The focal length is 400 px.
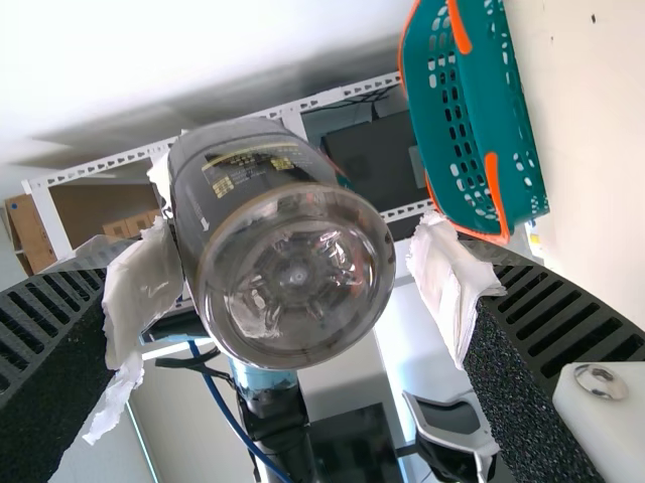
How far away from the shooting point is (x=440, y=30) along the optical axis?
2.197 ft

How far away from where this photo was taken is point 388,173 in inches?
45.10

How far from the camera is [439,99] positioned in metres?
0.712

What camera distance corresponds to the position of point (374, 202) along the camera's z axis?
3.786 feet

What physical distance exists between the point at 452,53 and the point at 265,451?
0.675 metres

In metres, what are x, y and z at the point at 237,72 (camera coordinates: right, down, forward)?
(-0.224, -0.438, 1.023)

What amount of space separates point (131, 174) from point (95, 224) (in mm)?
448

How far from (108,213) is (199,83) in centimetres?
63.7

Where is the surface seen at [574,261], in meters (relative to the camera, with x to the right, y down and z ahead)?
(0.307, 0.024, 0.479)

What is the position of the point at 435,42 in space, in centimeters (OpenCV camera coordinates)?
(19.5, -34.6, 68.3)

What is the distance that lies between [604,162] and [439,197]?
1.176ft

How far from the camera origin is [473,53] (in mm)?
470

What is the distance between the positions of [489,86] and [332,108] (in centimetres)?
73.3

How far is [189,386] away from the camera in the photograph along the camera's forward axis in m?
2.555

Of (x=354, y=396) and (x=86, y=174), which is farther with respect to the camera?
(x=354, y=396)

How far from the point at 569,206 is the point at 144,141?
1.419 meters

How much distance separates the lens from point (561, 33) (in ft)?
1.265

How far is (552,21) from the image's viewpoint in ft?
1.288

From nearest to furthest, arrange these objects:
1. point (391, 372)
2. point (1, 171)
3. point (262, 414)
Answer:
point (262, 414) → point (1, 171) → point (391, 372)

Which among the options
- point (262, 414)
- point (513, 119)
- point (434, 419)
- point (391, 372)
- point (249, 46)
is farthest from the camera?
point (391, 372)

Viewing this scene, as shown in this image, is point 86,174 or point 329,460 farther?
point 329,460

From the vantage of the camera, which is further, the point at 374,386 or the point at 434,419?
the point at 374,386

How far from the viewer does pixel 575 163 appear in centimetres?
42.3
